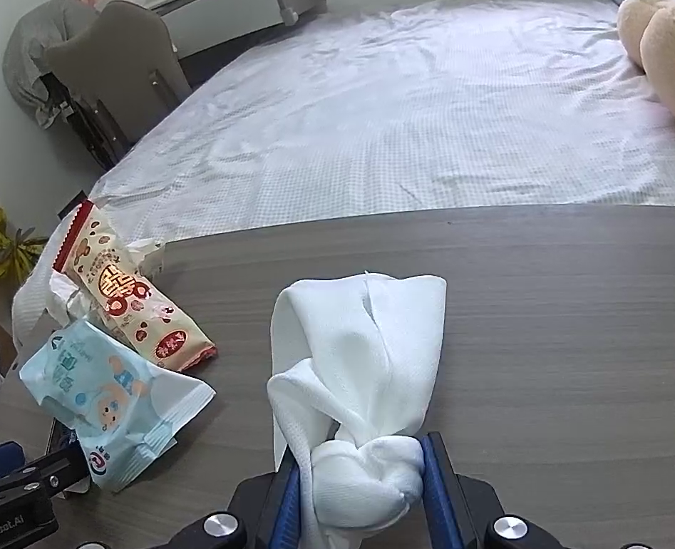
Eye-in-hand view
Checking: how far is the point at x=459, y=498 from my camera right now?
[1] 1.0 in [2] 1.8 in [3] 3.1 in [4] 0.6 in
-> 3
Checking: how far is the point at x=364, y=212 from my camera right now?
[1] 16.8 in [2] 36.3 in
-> 1
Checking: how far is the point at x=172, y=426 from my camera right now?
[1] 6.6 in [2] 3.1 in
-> 1
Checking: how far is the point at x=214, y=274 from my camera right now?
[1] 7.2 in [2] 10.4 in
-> 2
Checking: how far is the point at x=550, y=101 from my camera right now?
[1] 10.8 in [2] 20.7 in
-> 2
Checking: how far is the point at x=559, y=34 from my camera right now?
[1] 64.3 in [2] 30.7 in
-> 2
